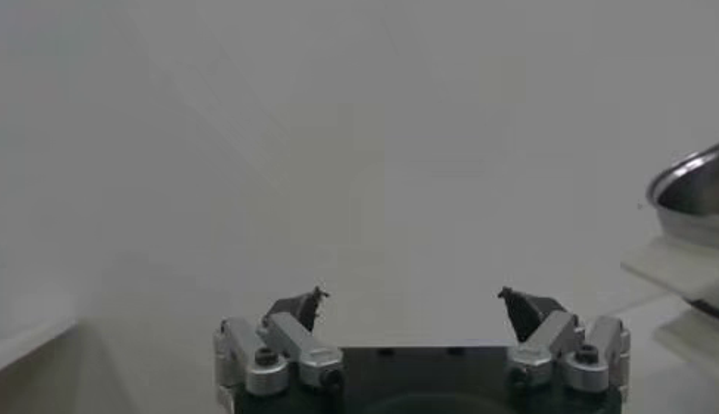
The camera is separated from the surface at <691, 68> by 24.0 in.
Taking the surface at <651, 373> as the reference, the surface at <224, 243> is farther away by 5.3 in.
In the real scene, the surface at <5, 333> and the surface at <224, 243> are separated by 12.7 in, point to point.
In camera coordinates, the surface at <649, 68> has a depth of 24.1 in.
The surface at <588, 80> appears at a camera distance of 24.2 in.
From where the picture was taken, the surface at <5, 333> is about 26.9 in away.
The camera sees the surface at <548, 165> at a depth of 25.0 in.
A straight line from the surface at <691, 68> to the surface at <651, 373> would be 15.6 in long.
